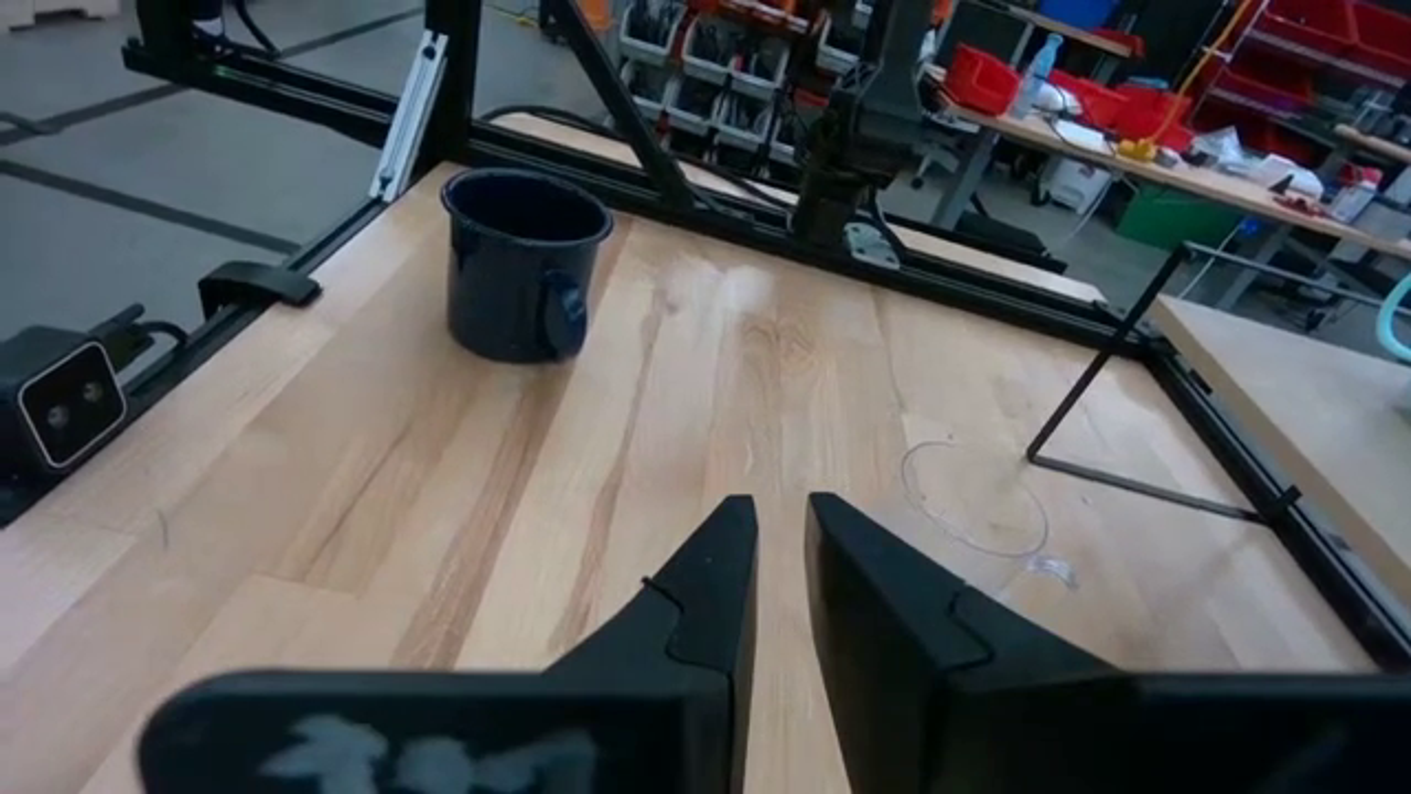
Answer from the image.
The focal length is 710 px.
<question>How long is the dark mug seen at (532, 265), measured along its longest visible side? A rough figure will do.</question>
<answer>125 mm</answer>
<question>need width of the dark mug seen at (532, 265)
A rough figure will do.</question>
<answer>83 mm</answer>
